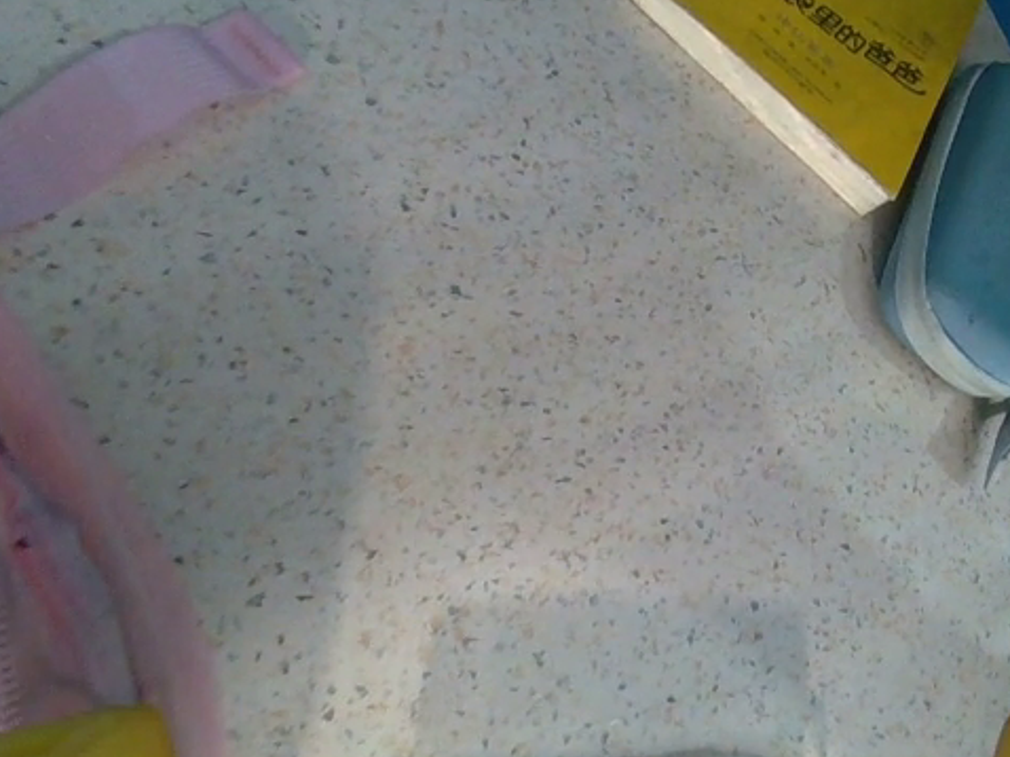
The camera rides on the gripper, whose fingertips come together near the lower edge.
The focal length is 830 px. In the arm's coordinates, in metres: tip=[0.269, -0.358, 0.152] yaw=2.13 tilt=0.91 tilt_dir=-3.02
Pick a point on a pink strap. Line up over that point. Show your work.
Pink strap: at (49, 153)
Spot straight below the gripper: (320, 738)
Error right in the picture ≈ -0.086 m
Error up in the picture ≈ 0.145 m
Picture right, in the arm's axes = (cos(yaw), sin(yaw)) = (cos(2.13), sin(2.13)) = (-0.531, 0.848)
Picture up, in the arm's axes = (-sin(yaw), cos(yaw)) = (-0.848, -0.531)
Move = error right * picture right + error up * picture up = -0.086 * (-0.531, 0.848) + 0.145 * (-0.848, -0.531) = (-0.077, -0.150) m
New position = tip + move = (0.269, -0.358) + (-0.077, -0.150) = (0.192, -0.508) m
Distance to move = sqrt((-0.077)^2 + (-0.150)^2) = 0.169 m
Lined up before the move (within 0.02 m)? 0.169 >= 0.02, so no
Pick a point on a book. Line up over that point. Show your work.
Book: at (833, 41)
Spot straight below the gripper: (320, 738)
Error right in the picture ≈ 0.184 m
Error up in the picture ≈ 0.290 m
Picture right, in the arm's axes = (cos(yaw), sin(yaw)) = (cos(2.13), sin(2.13)) = (-0.531, 0.848)
Picture up, in the arm's axes = (-sin(yaw), cos(yaw)) = (-0.848, -0.531)
Move = error right * picture right + error up * picture up = 0.184 * (-0.531, 0.848) + 0.290 * (-0.848, -0.531) = (-0.344, 0.002) m
New position = tip + move = (0.269, -0.358) + (-0.344, 0.002) = (-0.075, -0.356) m
Distance to move = sqrt((-0.344)^2 + 0.002^2) = 0.344 m
Lined up before the move (within 0.02 m)? 0.344 >= 0.02, so no
